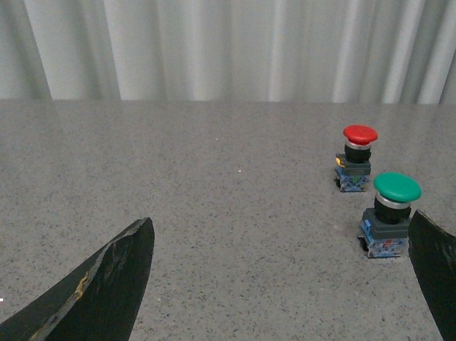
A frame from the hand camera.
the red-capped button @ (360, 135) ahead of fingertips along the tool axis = 9.4 inches
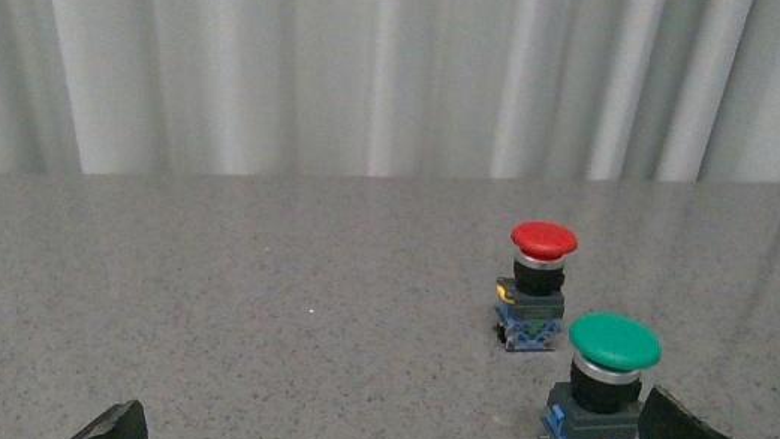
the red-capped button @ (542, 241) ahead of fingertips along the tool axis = 9.4 inches
